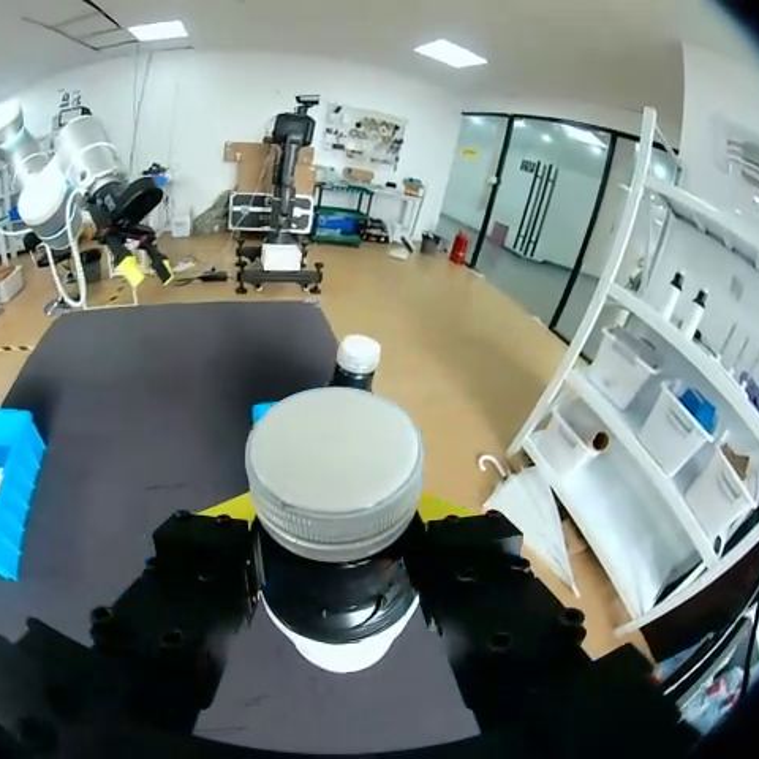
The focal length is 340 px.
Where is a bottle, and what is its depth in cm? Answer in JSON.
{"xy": [359, 354], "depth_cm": 30.8}
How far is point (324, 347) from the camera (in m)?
0.674
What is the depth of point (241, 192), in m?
3.269
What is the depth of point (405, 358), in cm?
216.4
